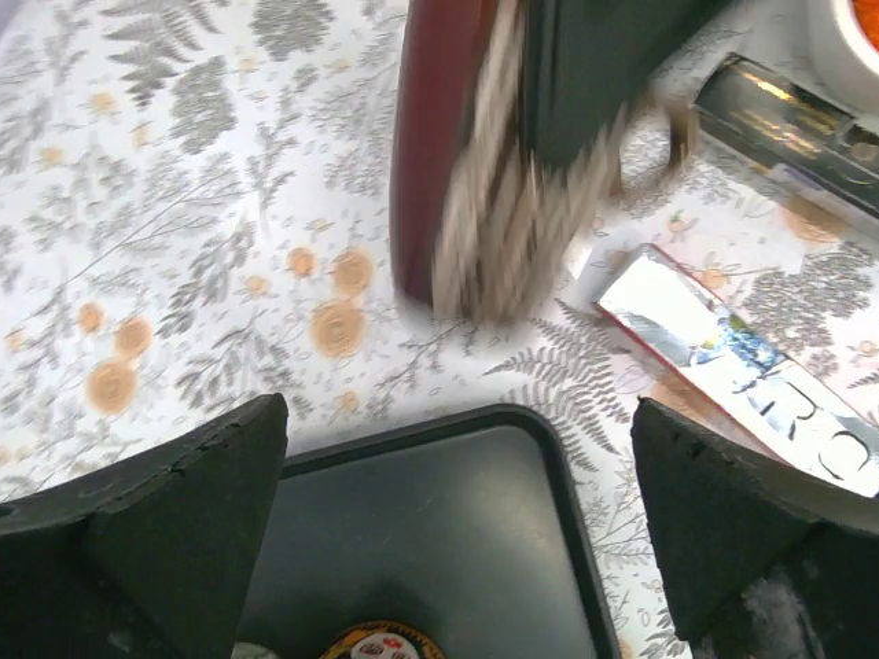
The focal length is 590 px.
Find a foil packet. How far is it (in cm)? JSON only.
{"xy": [746, 368], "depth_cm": 33.8}
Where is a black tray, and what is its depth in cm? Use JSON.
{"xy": [427, 536], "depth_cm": 40.1}
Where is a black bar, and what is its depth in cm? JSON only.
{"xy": [860, 172], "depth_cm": 33.1}
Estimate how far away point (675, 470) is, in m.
0.118
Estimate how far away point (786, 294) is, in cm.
37.5
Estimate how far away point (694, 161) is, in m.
0.388
